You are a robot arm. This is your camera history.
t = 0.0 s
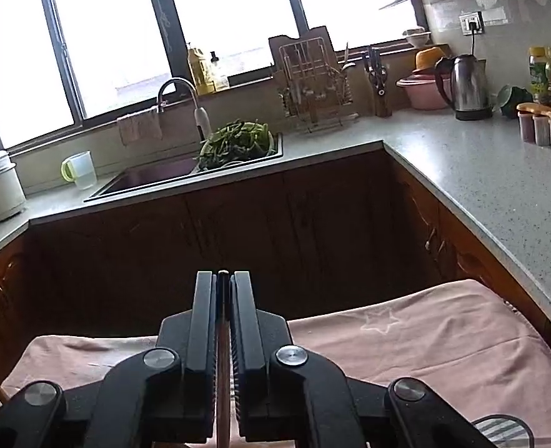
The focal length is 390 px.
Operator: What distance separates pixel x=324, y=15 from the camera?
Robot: 175 centimeters
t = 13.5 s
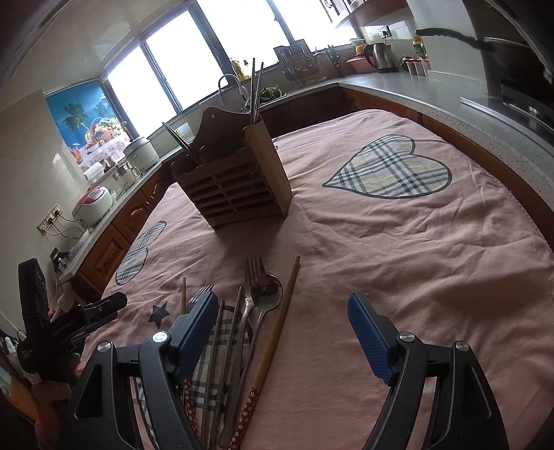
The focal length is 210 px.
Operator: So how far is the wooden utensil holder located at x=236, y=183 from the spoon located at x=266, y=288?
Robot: 15 centimeters
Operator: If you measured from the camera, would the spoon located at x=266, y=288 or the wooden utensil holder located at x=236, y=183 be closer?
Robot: The spoon
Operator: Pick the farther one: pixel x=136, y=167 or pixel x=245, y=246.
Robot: Pixel x=136, y=167
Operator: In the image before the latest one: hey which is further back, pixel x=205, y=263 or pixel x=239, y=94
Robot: Pixel x=239, y=94
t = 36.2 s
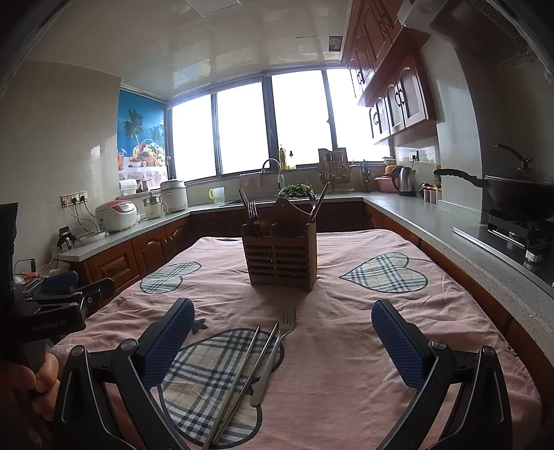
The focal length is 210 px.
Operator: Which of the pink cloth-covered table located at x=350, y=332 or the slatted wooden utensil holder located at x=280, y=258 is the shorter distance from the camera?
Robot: The pink cloth-covered table
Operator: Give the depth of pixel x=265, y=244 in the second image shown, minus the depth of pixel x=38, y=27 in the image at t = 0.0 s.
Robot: -144 centimeters
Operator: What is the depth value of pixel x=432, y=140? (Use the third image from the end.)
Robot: 109 centimeters
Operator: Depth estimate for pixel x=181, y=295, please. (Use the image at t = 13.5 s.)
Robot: 27 centimeters
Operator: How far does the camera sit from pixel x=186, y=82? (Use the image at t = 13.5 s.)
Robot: 160 centimeters
